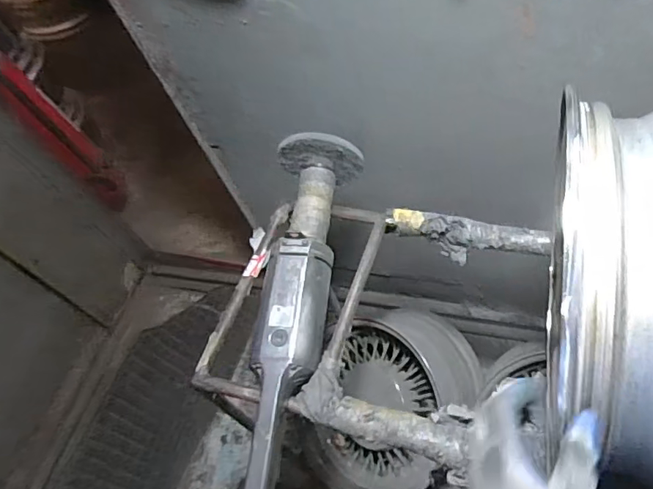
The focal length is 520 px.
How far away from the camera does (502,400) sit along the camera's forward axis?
1.295 ft

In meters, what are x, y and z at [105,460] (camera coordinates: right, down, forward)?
(-0.541, 0.543, 1.454)

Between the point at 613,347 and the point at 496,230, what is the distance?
0.416 m

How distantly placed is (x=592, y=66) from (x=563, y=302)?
537mm

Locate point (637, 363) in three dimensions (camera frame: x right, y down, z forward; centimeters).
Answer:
(23.9, 9.2, 37.0)

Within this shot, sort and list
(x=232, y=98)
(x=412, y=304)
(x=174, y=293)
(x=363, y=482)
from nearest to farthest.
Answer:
(x=232, y=98)
(x=363, y=482)
(x=412, y=304)
(x=174, y=293)

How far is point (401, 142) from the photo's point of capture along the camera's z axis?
38.42 inches

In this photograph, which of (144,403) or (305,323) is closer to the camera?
(305,323)

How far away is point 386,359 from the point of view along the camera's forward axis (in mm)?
1077

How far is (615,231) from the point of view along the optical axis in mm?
366

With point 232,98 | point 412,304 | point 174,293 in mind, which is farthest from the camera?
point 174,293

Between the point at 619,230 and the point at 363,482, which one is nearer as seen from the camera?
the point at 619,230

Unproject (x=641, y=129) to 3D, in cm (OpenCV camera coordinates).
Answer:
(29.0, -10.6, 43.1)

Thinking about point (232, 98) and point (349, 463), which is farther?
point (349, 463)

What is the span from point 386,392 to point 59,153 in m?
1.015

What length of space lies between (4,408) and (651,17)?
162.9cm

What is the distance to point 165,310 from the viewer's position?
165.7cm

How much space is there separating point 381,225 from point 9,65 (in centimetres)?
102.7

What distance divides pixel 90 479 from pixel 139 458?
0.111m

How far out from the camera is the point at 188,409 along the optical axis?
1483mm

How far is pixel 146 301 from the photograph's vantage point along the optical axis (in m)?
1.720

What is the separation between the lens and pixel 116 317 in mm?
1660

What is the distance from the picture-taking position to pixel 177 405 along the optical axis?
4.933 ft
